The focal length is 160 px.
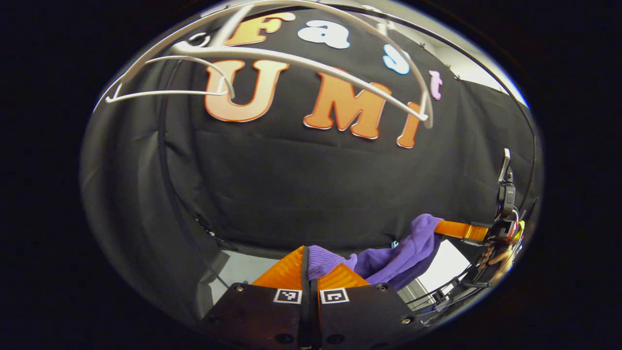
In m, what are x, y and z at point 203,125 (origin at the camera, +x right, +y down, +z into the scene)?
(-0.420, -0.233, 0.467)

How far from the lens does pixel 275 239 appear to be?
85.8cm

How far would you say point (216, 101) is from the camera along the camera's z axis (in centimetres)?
41.6

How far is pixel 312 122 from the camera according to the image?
524 mm

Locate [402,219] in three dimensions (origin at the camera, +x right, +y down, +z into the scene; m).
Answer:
(0.662, 0.346, 0.943)

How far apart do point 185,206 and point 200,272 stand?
1.558ft

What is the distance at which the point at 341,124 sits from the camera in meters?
0.542

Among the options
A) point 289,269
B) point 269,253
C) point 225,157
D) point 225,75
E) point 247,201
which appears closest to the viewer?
point 289,269

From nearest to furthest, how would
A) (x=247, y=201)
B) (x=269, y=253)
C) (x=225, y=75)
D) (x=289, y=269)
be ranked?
(x=289, y=269), (x=225, y=75), (x=247, y=201), (x=269, y=253)

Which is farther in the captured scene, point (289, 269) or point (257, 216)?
point (257, 216)

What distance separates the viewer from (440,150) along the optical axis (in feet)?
2.193

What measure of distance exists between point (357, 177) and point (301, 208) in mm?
319

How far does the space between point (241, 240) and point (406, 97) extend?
1282mm

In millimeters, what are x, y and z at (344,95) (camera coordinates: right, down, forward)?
(123, -339, 481)

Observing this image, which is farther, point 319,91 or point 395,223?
point 395,223

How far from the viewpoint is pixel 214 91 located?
394 millimetres

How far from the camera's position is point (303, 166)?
62.6 cm

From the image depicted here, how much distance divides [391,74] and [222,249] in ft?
4.997

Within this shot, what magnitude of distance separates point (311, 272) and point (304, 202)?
64.0 cm

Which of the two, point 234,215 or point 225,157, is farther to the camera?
point 234,215

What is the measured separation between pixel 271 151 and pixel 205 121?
311mm

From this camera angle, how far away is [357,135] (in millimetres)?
582

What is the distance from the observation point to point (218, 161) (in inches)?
22.14
